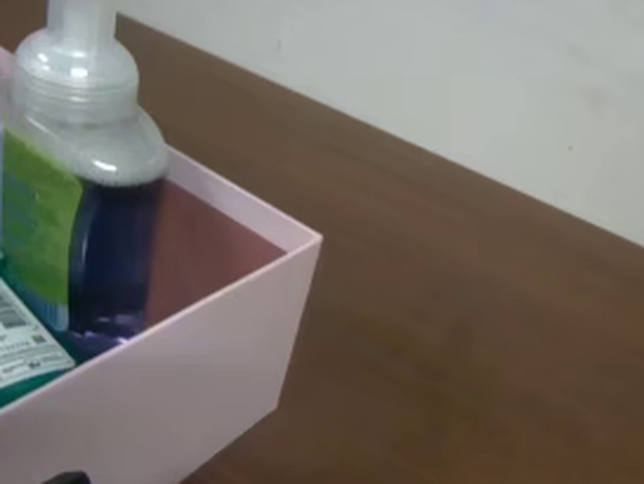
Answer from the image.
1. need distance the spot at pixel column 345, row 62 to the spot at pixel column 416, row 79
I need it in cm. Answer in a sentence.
The actual distance between the spot at pixel column 345, row 62 and the spot at pixel column 416, row 79 is close to 6.5 cm.
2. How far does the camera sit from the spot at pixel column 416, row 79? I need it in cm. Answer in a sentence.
In camera coordinates, the spot at pixel column 416, row 79 has a depth of 63.5 cm.
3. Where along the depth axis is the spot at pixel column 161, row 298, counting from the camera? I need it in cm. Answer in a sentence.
Looking through the camera, the spot at pixel column 161, row 298 is about 37.1 cm away.
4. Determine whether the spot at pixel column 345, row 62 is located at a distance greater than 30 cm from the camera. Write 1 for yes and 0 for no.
1
